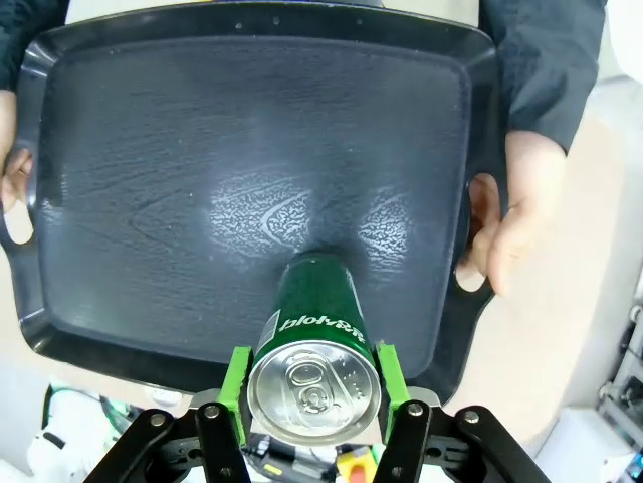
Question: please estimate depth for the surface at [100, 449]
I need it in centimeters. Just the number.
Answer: 65.9

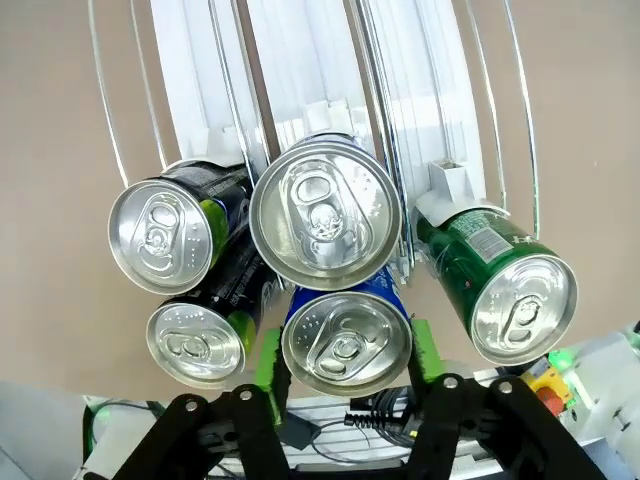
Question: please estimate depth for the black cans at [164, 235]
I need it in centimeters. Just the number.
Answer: 14.4

